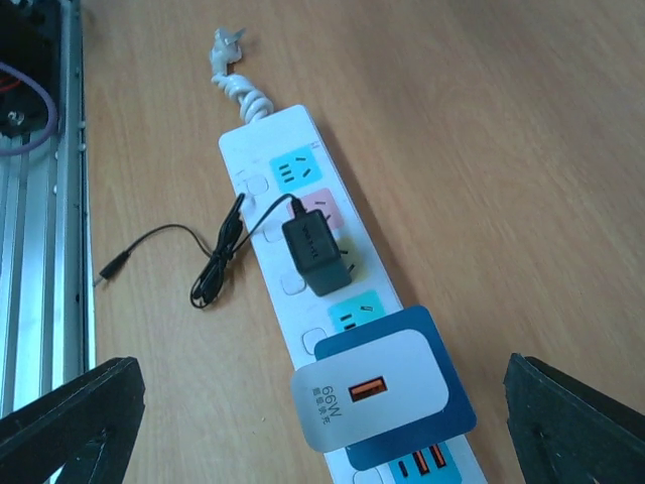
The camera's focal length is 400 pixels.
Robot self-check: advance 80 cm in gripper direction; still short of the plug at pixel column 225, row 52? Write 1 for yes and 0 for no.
0
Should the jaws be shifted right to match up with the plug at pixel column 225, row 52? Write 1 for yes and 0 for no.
0
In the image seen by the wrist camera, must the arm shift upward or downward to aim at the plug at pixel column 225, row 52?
up
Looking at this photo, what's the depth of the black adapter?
22.3 cm
